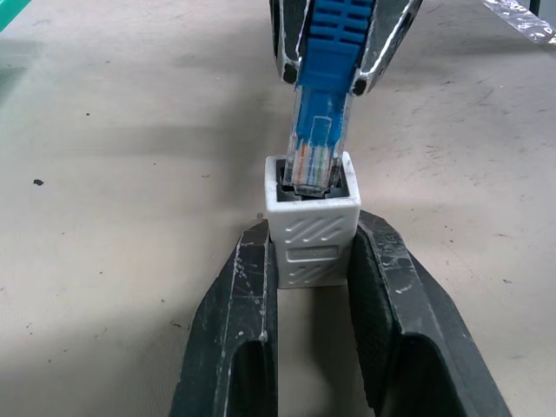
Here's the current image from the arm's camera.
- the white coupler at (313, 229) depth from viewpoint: 8cm
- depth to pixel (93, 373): 8cm
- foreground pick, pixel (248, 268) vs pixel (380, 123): pixel (248, 268)
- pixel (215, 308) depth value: 6cm
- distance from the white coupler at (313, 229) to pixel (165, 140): 8cm
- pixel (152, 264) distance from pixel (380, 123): 10cm
